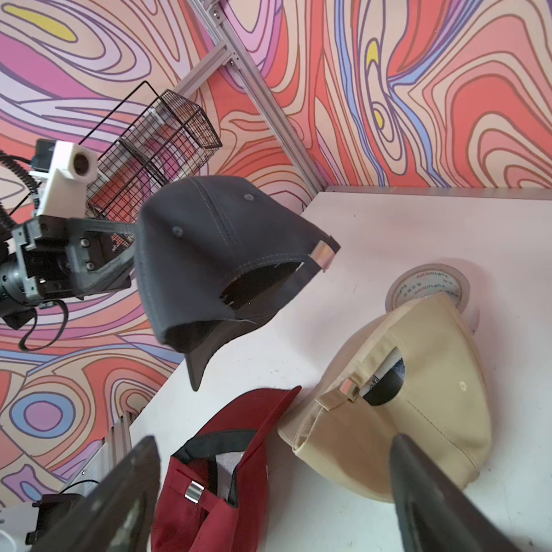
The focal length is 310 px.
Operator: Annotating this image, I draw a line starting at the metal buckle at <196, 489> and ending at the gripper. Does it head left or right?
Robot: right
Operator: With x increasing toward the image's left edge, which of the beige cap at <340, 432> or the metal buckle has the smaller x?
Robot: the beige cap
